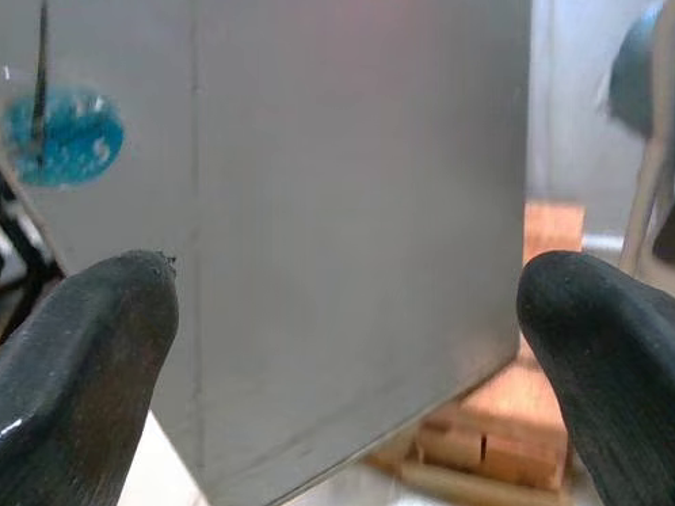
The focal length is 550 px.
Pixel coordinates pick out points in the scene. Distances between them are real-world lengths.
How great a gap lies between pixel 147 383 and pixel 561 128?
103.5 cm

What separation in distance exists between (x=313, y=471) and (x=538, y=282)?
59.2 cm

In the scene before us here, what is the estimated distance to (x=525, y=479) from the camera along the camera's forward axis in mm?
847

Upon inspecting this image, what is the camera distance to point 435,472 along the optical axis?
89.0 cm

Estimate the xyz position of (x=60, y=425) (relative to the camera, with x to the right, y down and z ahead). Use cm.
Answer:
(-3.1, 1.9, 6.0)

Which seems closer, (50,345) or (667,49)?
(50,345)

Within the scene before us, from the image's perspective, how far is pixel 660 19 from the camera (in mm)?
550

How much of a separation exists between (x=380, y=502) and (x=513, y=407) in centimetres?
27.2

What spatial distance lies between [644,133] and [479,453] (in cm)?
50.6

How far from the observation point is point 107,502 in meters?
0.08

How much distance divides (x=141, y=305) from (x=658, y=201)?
2.445ft

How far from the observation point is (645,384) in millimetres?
70

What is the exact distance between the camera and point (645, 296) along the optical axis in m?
0.08

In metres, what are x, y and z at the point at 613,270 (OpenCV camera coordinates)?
(0.043, 0.003, 0.088)

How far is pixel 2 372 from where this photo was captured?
0.204ft

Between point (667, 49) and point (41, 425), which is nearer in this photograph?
point (41, 425)

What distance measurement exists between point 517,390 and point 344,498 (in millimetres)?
334

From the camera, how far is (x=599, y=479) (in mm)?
83

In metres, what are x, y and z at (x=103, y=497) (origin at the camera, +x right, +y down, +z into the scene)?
(-0.032, 0.033, 0.075)

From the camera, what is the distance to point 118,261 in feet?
0.28
